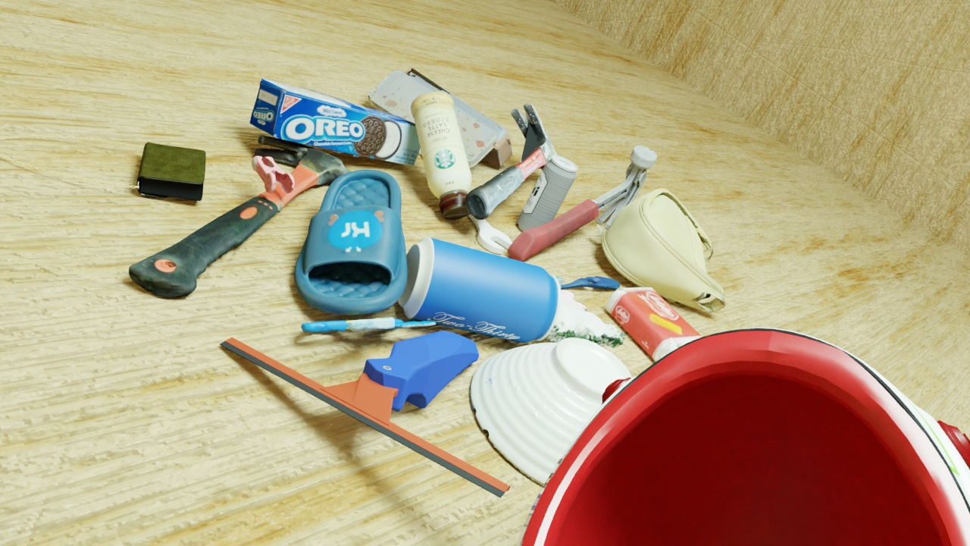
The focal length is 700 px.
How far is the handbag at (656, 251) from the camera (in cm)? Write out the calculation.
Edge pixels: (627, 204), (713, 312)
Actual size across the line of sight ~ 19.8 cm
Apparent size = sqrt((713 - 627)**2 + (312 - 204)**2) = 138 px
Distance from the camera = focal length * actual size / apparent size = 700 * 19.8 / 138 = 100.4 cm
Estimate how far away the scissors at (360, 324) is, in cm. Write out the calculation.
Edge pixels: (301, 328), (434, 321)
Actual size across the line of sight ~ 11.3 cm
Apparent size = sqrt((434 - 301)**2 + (328 - 321)**2) = 133 px
Distance from the camera = focal length * actual size / apparent size = 700 * 11.3 / 133 = 59.5 cm
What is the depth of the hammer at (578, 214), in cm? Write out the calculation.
Edge pixels: (517, 260), (656, 155)
Actual size across the line of sight ~ 24.0 cm
Apparent size = sqrt((656 - 517)**2 + (260 - 155)**2) = 174 px
Distance from the camera = focal length * actual size / apparent size = 700 * 24.0 / 174 = 96.6 cm
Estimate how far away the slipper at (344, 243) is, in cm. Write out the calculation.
Edge pixels: (350, 171), (350, 315)
Actual size across the line of sight ~ 13.7 cm
Apparent size = 315 - 171 = 144 px
Distance from the camera = focal length * actual size / apparent size = 700 * 13.7 / 144 = 66.6 cm
